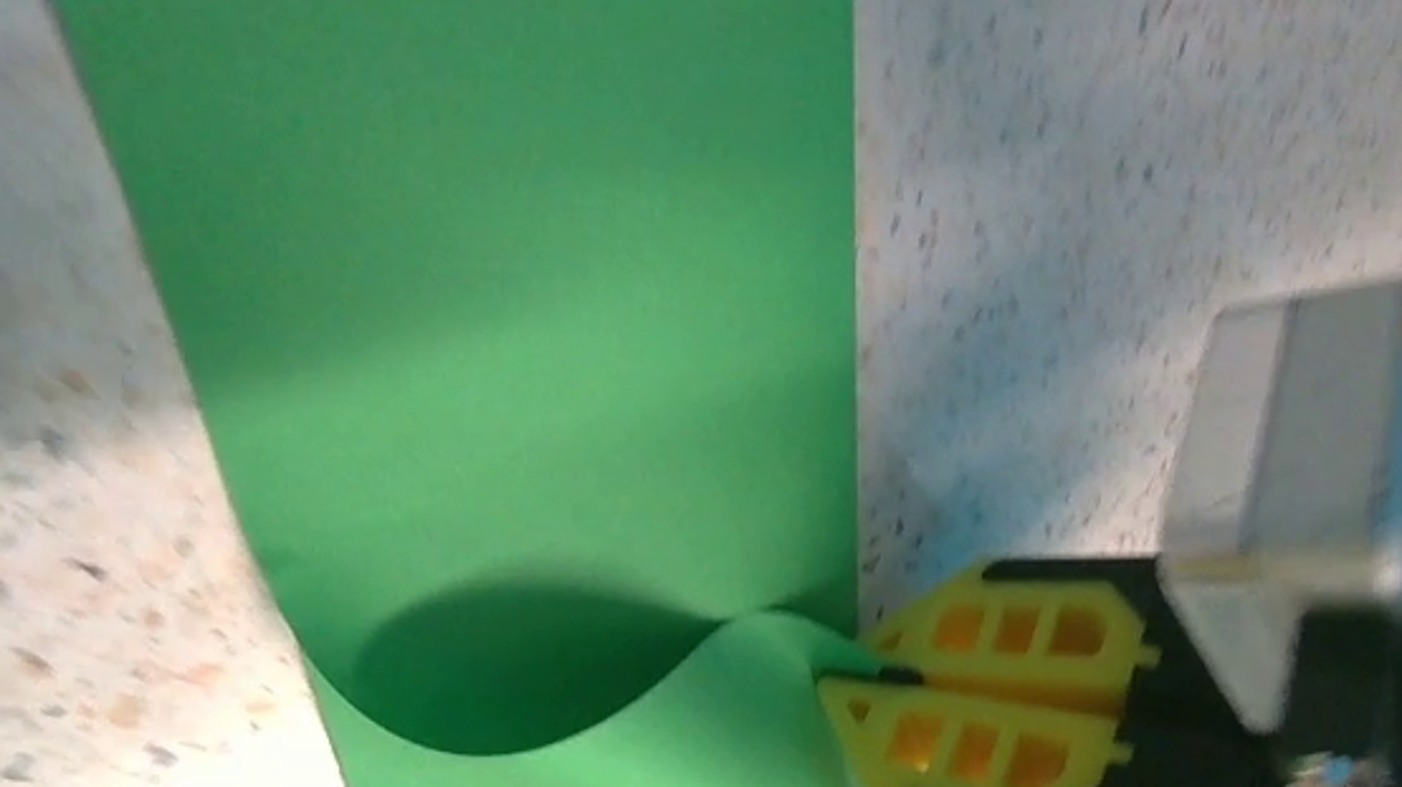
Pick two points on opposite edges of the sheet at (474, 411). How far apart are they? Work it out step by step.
Physical size ≈ 10.2 cm
Endpoints: (208, 423), (853, 396)
Size in pixels = √((853 − 208)² + (423 − 396)²) = 646 px
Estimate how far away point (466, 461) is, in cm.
13.9
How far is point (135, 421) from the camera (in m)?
0.11
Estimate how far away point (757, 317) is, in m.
0.17
